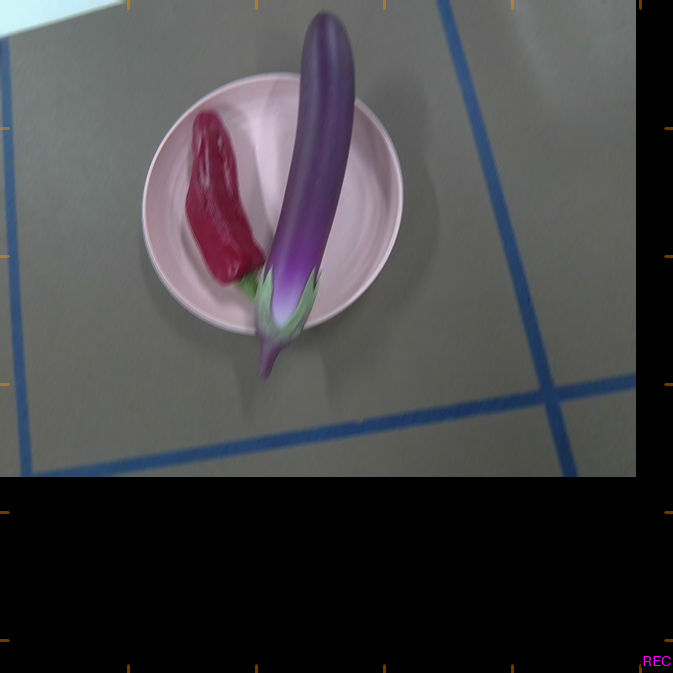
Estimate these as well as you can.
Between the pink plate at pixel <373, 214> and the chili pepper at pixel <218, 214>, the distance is 5 in.
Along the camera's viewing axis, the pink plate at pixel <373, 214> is 14 in out.
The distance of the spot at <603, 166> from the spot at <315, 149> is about 9 in.
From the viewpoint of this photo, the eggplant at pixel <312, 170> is 12 in away.
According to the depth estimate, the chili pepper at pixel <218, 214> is 13 in from the camera.
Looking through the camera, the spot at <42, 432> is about 15 in away.
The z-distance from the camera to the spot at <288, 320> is 12 in.
